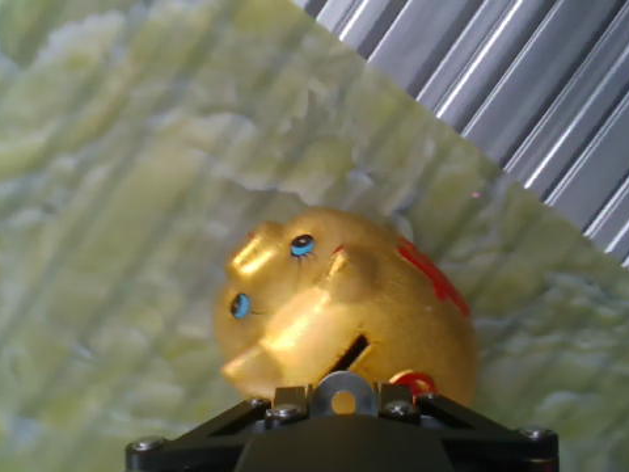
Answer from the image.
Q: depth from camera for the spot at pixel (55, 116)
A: 0.336 metres
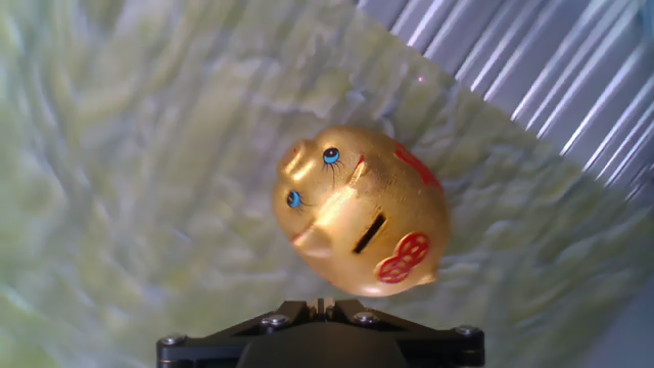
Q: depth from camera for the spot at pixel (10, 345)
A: 0.436 metres
